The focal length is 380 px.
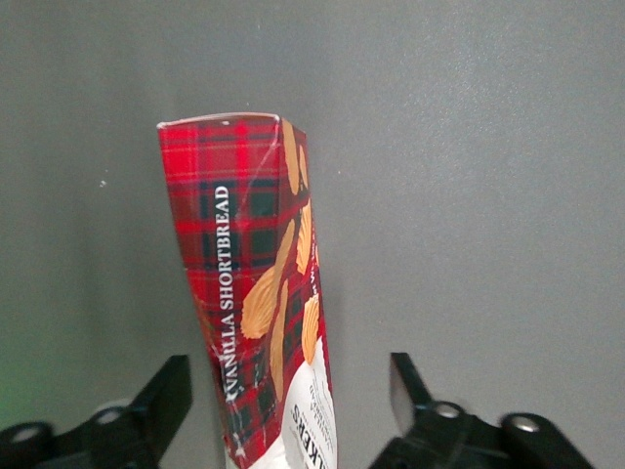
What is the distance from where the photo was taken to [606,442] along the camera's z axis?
10.01 inches

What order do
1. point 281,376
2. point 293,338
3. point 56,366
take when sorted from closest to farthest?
point 281,376 < point 293,338 < point 56,366

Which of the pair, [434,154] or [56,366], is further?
[56,366]

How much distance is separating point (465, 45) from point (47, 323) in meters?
0.309

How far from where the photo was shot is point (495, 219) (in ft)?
0.753

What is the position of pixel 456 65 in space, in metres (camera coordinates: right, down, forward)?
(0.080, -0.099, 0.215)

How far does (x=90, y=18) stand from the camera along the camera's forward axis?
21.3 centimetres

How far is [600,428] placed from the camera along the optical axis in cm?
25.3

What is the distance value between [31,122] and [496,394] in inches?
13.26

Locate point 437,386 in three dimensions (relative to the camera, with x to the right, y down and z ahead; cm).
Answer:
(8.0, 9.7, 24.9)

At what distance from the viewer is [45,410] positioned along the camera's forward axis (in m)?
0.257

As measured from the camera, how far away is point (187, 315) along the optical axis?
9.57 inches

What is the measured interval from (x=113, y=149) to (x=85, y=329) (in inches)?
4.67

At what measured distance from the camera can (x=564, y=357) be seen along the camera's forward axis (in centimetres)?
24.4

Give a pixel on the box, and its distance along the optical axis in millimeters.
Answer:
(256,294), 130 millimeters

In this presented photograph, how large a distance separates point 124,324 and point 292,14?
8.49 inches

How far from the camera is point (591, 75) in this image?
214 mm

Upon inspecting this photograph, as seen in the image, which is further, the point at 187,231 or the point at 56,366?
the point at 56,366
